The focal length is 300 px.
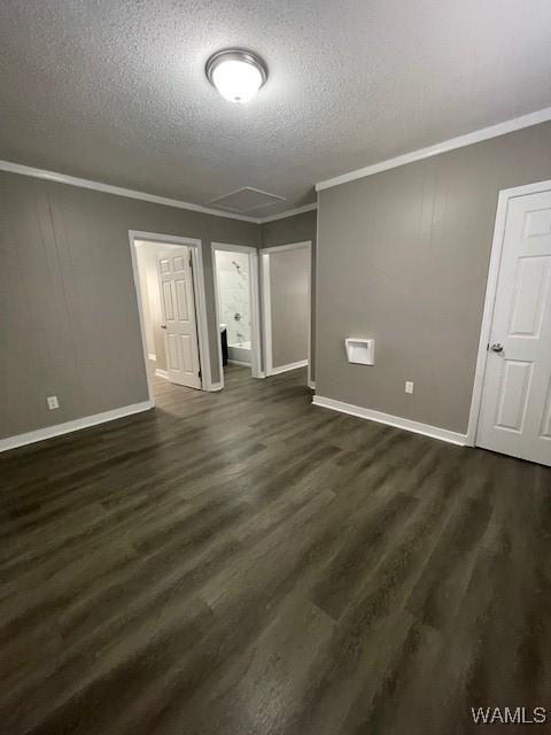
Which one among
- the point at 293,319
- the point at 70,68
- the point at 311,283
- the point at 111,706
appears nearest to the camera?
the point at 111,706

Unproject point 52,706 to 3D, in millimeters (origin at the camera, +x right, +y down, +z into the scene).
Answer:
(-767, 1165, 1040)

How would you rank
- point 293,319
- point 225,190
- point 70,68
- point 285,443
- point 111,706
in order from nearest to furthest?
point 111,706, point 70,68, point 285,443, point 225,190, point 293,319

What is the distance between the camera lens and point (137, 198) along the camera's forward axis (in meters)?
3.48

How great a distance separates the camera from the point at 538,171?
2168 mm

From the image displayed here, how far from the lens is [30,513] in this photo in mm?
2021

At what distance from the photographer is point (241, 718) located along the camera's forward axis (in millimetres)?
1000

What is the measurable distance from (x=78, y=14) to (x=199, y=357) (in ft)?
11.3

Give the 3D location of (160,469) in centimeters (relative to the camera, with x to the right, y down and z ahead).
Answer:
(-96, 84, 251)

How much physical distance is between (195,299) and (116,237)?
120 centimetres

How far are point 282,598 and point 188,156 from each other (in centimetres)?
326

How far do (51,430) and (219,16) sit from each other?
3.54 metres

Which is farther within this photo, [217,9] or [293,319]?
[293,319]

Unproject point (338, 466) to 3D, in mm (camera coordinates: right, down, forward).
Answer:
(508, 806, 2459)

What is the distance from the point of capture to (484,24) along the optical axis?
56.2 inches

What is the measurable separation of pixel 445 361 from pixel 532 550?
156cm

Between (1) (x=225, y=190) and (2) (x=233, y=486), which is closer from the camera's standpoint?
(2) (x=233, y=486)

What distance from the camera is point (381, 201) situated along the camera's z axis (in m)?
2.96

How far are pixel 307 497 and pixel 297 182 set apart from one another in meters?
3.13

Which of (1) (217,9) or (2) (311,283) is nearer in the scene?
(1) (217,9)

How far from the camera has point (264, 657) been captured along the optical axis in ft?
3.86

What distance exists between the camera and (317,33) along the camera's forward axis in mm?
1463

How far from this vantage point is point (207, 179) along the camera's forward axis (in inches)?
123
